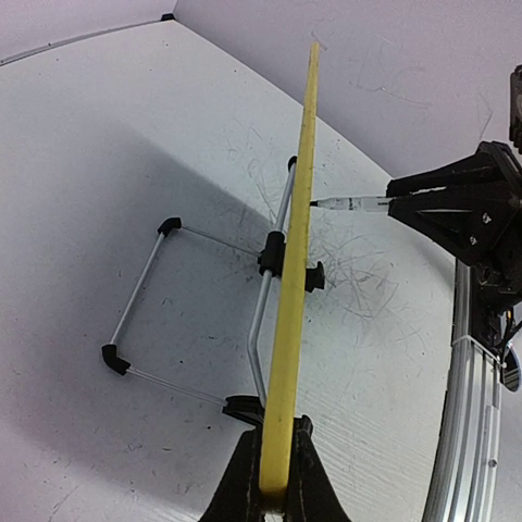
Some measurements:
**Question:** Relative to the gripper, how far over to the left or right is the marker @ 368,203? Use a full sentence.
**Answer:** The off-center distance of the marker @ 368,203 from the gripper centerline is 5.9 cm to the right.

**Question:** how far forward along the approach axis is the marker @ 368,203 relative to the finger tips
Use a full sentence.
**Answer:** The approach depth from the fingertips to the marker @ 368,203 is about 16.8 cm.

